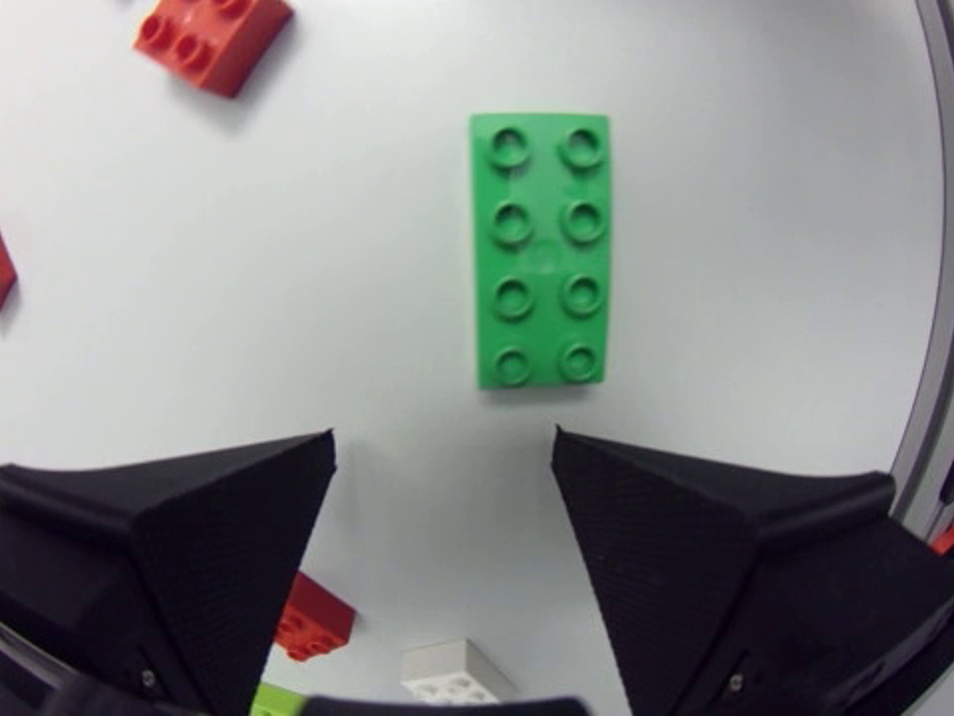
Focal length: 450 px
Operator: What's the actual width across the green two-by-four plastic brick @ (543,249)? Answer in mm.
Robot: Around 31 mm.
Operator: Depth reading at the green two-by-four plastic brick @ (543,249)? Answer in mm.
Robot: Around 96 mm.
